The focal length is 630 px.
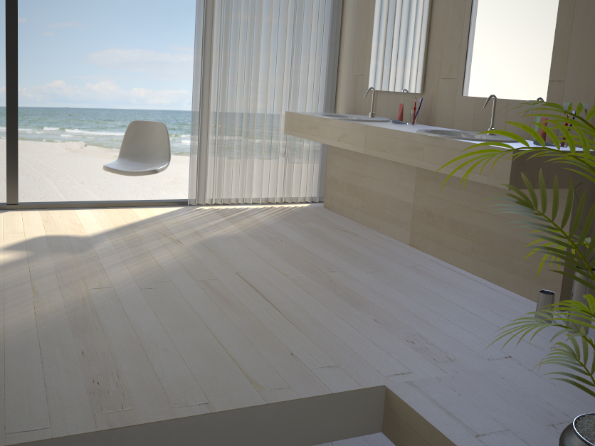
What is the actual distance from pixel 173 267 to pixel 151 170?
917 millimetres

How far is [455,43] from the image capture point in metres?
3.83

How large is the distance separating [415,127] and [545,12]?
3.17 ft

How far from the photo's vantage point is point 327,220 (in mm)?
4722

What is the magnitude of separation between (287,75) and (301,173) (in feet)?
2.60

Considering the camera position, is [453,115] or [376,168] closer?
[453,115]

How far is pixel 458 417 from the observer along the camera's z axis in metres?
2.04

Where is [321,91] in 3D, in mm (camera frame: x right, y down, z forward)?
(193, -1066, 5049)

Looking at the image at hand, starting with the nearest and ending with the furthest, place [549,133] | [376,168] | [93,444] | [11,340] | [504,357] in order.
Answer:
[549,133] → [93,444] → [11,340] → [504,357] → [376,168]

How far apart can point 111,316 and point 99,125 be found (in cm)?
1245

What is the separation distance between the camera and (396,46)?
4355 millimetres

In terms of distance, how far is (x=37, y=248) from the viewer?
3.48 metres

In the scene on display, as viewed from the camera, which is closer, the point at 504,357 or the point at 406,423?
the point at 406,423

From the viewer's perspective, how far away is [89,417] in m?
1.87

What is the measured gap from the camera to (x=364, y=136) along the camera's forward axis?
3823 mm

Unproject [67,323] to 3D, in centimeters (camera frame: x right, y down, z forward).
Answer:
(-92, 40, 251)

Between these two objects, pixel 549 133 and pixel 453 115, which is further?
pixel 453 115

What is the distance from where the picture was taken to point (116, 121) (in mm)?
14275

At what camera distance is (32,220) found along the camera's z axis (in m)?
4.10

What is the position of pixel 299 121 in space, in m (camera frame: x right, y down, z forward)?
(0.01, -0.75, 4.63)

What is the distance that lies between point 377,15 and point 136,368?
3306 mm

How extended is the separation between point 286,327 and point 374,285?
777mm

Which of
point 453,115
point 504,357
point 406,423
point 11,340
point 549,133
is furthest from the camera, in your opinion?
point 453,115
